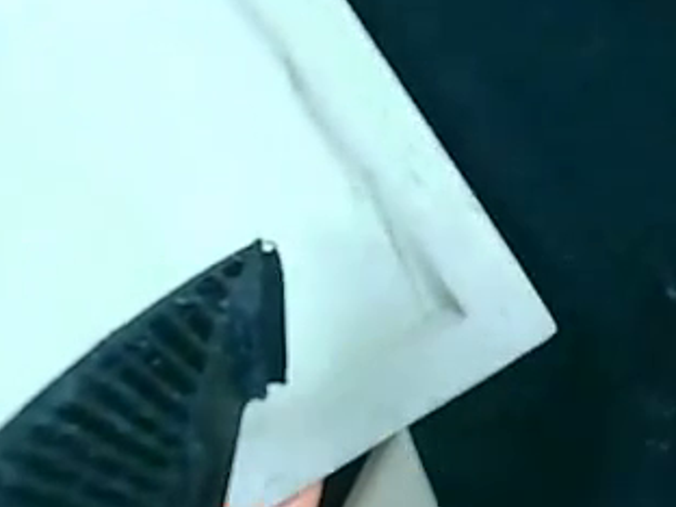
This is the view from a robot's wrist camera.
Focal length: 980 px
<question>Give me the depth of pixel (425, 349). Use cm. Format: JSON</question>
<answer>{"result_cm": 14.9}</answer>
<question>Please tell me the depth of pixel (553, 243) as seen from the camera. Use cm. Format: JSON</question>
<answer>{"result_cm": 14.8}</answer>
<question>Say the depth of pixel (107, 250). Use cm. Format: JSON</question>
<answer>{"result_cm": 14.1}</answer>
